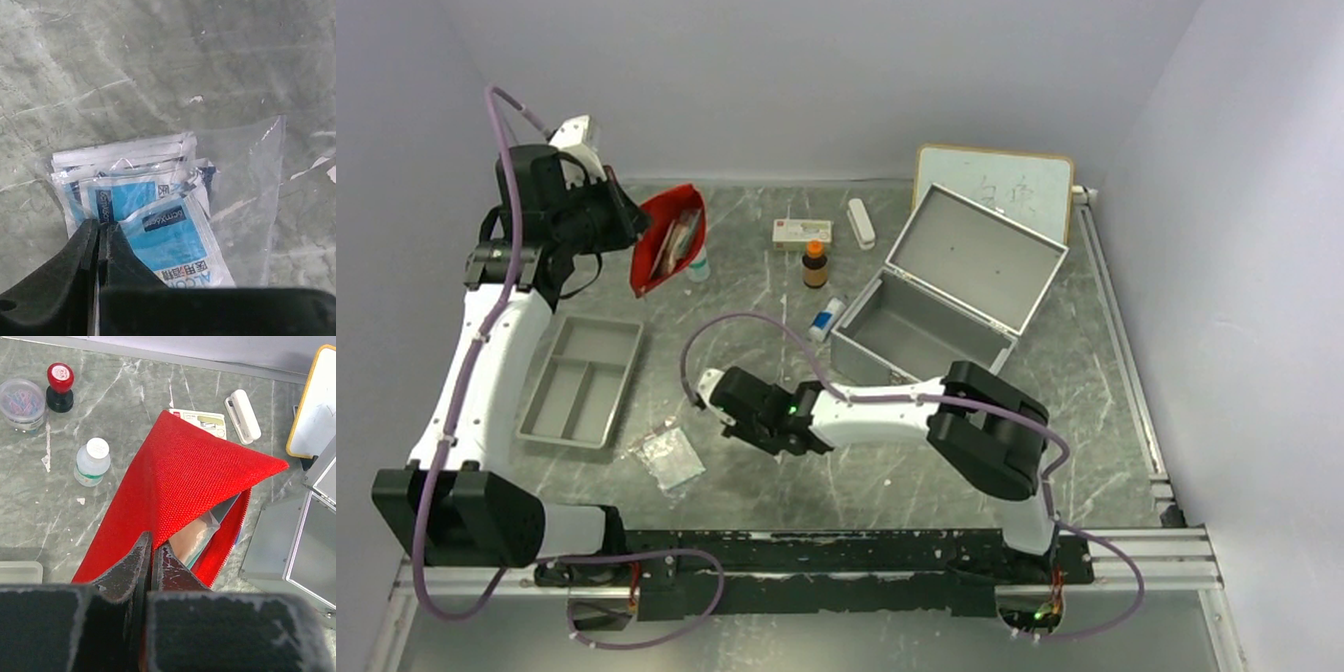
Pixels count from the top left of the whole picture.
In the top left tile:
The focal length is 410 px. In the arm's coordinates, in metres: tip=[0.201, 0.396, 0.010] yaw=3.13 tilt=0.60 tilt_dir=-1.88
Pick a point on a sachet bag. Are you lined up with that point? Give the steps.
Sachet bag: pixel (166, 237)
Where the gripper would land if it went straight down: (104, 219)
Error right in the image: about 0.022 m
Error up in the image: about -0.005 m
Image right, in the arm's axes = (cos(yaw), sin(yaw)) = (cos(3.13), sin(3.13)) = (-1.000, 0.012)
Image up, in the arm's axes = (-sin(yaw), cos(yaw)) = (-0.012, -1.000)
Move = error right * image right + error up * image up = 0.022 * (-1.000, 0.012) + (-0.005) * (-0.012, -1.000) = (-0.022, 0.005) m
Goal = tip + move = (0.201, 0.396) + (-0.022, 0.005) = (0.179, 0.401) m
Distance to move = sqrt((-0.022)^2 + 0.005^2) = 0.023 m
Lined up (within 0.02 m)? 0.023 >= 0.02, so no
